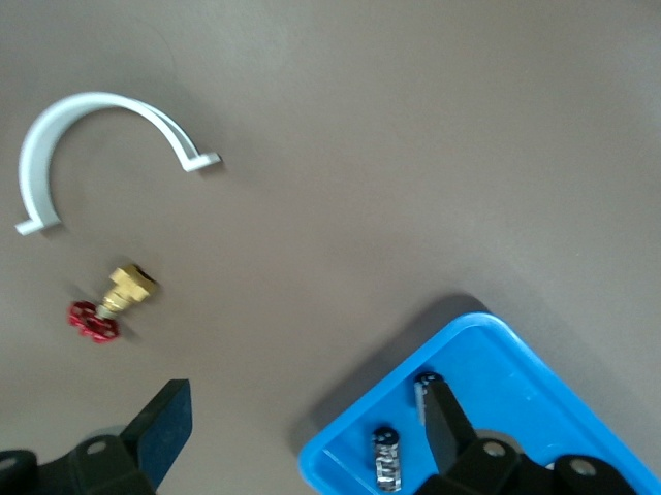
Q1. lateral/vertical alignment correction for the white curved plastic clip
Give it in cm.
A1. Left: 23.3cm; up: 16.4cm

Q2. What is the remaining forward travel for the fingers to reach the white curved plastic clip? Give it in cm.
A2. 20.1cm

